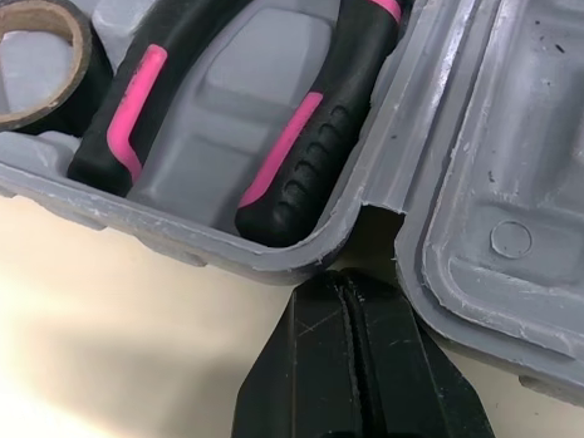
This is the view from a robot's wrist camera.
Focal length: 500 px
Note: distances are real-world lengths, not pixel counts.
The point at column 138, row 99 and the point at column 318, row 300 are 5.5 cm apart.
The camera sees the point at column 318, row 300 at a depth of 7.9 cm.
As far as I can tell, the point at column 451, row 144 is 8.9 cm from the camera.
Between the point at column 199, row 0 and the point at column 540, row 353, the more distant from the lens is the point at column 199, row 0.
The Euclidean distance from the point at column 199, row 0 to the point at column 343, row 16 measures 3.1 cm.
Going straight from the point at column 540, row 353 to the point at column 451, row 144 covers 3.8 cm.
